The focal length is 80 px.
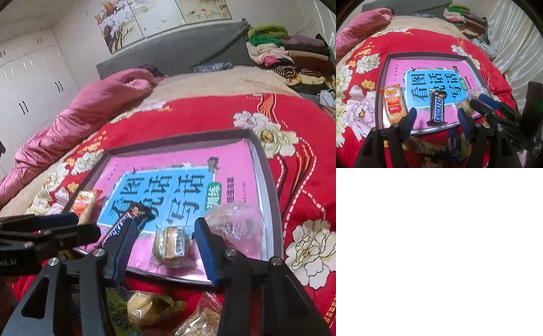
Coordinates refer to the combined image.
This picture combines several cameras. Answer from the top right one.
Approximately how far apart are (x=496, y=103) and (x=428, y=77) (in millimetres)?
186

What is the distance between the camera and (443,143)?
0.134 meters

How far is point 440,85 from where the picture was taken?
21.6cm

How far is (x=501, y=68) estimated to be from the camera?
1.023 metres

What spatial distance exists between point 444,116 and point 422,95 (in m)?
0.071

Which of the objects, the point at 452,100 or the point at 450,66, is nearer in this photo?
the point at 452,100

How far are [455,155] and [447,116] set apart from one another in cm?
9.3

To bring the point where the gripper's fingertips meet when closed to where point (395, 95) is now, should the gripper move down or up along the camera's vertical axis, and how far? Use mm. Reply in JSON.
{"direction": "up", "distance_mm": 20}

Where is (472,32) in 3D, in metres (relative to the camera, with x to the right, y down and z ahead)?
(0.693, -1.125, 1.215)

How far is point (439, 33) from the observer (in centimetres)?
48.9

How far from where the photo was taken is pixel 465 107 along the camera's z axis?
0.171 meters

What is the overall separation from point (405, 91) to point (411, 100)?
0.027 m

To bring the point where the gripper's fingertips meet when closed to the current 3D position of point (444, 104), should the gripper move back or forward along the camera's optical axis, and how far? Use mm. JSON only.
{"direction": "forward", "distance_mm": 40}

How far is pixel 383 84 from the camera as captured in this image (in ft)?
0.549

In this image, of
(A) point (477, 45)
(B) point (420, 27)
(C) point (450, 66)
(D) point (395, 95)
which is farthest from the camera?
(A) point (477, 45)

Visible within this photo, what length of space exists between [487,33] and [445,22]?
0.947 meters

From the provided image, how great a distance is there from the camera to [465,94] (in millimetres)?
220

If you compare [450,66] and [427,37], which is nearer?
[450,66]

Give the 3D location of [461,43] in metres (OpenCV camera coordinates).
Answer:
(0.159, -0.301, 0.460)

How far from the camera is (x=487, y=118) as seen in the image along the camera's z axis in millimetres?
108

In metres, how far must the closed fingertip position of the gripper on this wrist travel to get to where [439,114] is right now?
0.030

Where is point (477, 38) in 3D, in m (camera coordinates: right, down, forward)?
(0.819, -1.049, 1.272)

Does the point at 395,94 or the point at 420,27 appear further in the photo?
the point at 420,27

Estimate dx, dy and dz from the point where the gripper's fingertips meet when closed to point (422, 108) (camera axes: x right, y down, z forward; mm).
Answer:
(-35, 8, 41)

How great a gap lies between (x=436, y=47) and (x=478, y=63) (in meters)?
0.219

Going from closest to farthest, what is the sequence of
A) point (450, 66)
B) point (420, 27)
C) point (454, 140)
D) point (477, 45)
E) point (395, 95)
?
point (454, 140), point (395, 95), point (450, 66), point (420, 27), point (477, 45)

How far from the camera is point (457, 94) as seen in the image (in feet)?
0.706
